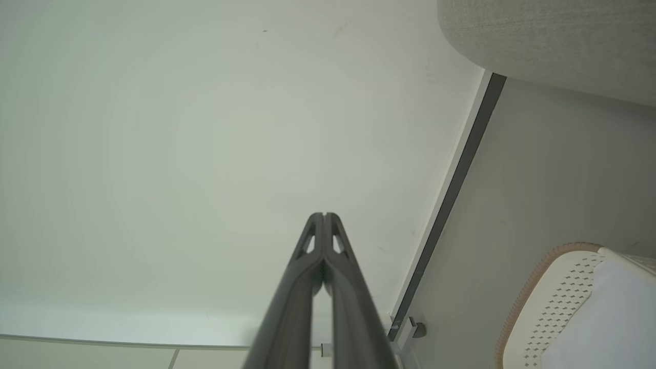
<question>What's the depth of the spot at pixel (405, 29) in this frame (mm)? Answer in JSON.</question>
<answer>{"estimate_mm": 547}</answer>
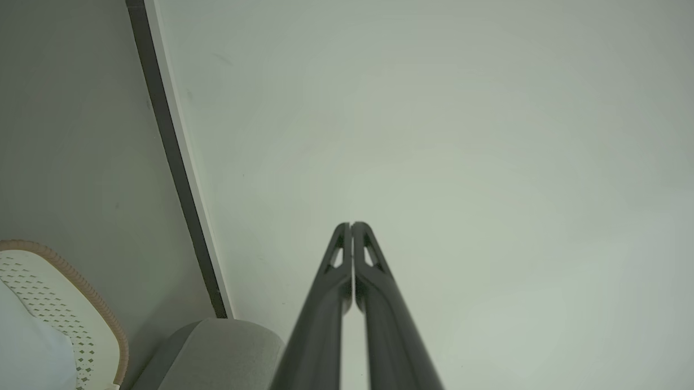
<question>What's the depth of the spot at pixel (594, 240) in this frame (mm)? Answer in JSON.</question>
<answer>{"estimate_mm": 781}</answer>
